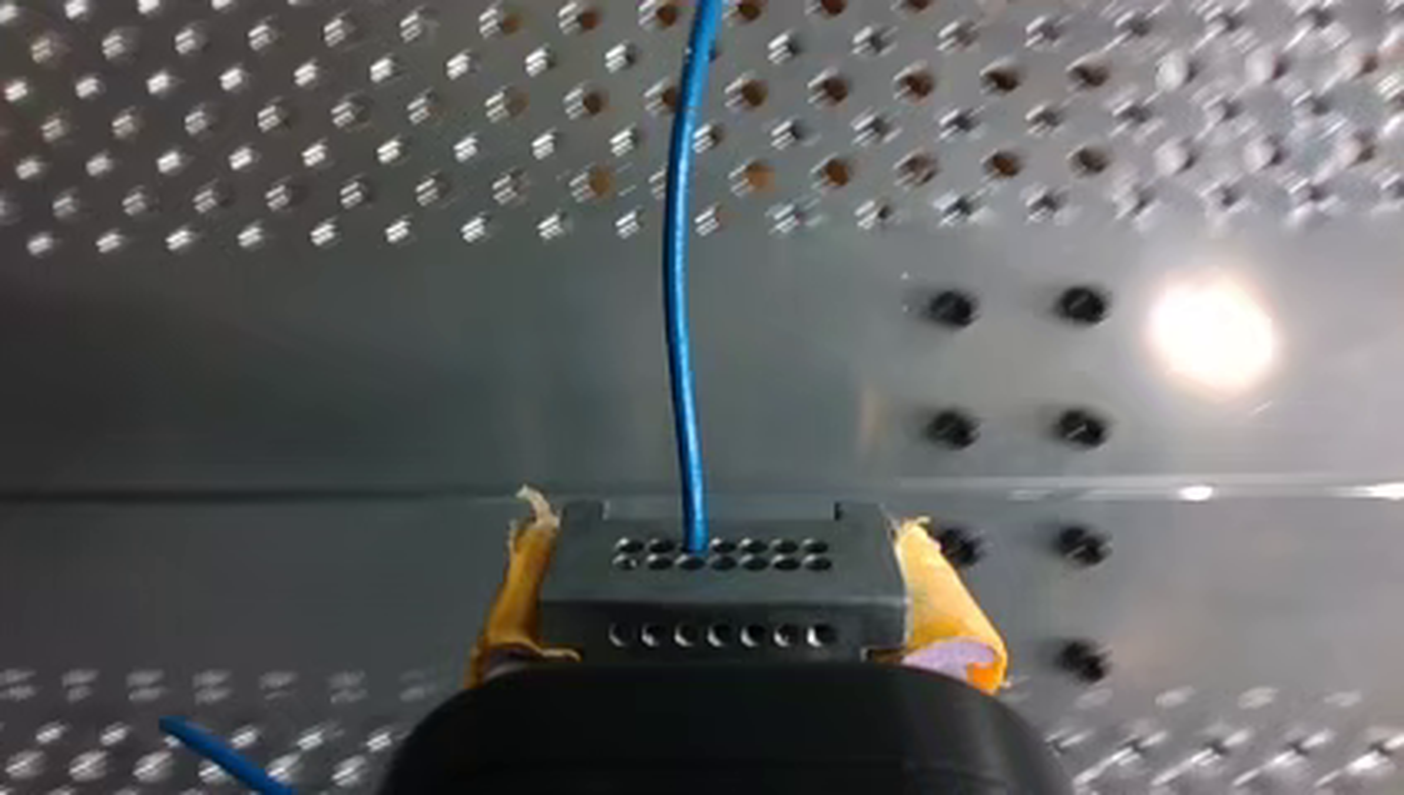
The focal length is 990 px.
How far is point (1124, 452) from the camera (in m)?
0.245
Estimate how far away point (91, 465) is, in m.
0.274
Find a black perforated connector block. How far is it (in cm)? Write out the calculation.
Position in the image: (793, 594)
Opposite edges: (544, 583), (902, 583)
Apparent size = 902 - 544 = 358 px
Real size ≈ 4.0 cm
Depth = focal length · real size / apparent size = 990 · 4.0 / 358 = 11.1 cm
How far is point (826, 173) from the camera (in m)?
0.244
